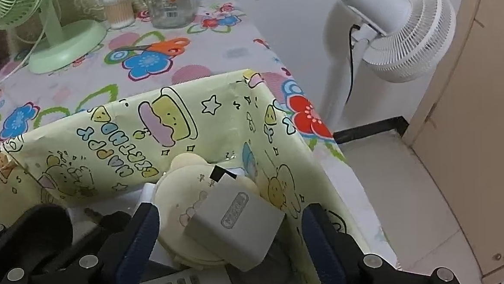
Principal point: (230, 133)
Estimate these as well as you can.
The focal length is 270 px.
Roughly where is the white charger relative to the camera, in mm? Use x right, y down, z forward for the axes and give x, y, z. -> (3, 45, 140)
